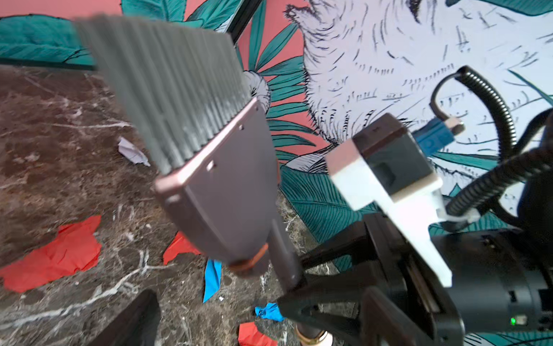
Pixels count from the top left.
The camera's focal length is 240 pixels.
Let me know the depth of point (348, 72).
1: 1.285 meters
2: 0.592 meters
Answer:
2
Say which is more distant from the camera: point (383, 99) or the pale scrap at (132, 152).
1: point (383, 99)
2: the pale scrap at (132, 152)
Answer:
1
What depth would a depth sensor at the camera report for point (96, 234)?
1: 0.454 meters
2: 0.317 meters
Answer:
2
